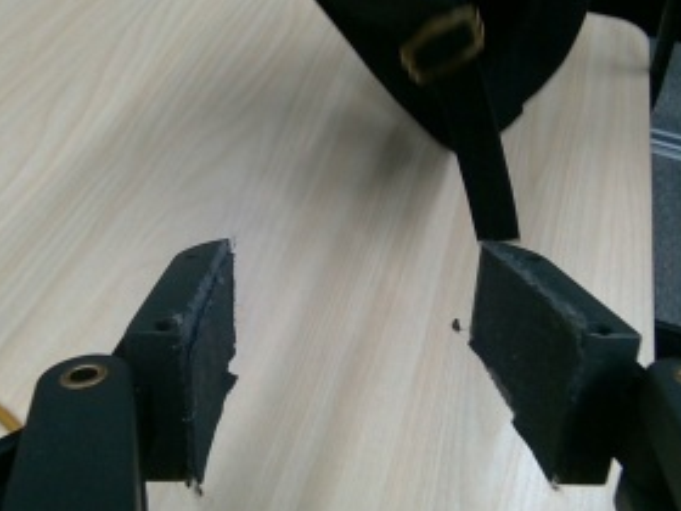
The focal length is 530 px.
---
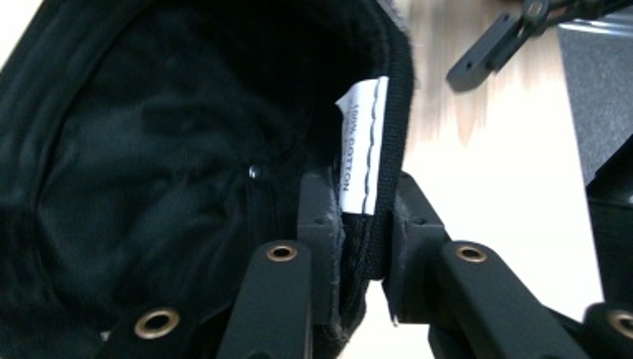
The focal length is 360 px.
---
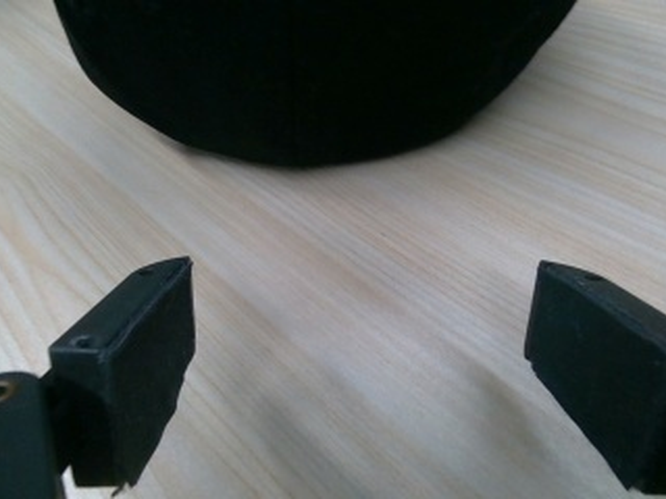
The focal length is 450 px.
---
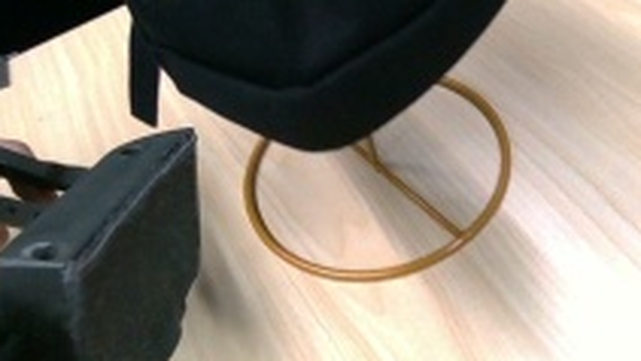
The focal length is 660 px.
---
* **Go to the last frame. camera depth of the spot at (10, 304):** 6.8 cm
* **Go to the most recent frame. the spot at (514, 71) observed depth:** 41.4 cm
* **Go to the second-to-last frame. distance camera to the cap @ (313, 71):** 13.0 cm
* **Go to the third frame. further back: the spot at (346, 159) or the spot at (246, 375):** the spot at (346, 159)
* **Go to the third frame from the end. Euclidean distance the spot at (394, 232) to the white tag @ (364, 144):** 2.2 cm
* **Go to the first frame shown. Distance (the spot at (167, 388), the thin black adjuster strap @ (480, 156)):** 15.5 cm
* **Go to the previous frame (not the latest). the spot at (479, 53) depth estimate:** 13.9 cm
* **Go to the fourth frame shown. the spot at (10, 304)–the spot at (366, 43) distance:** 15.4 cm
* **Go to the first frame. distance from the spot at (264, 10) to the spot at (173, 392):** 39.7 cm
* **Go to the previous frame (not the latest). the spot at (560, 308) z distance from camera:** 8.4 cm
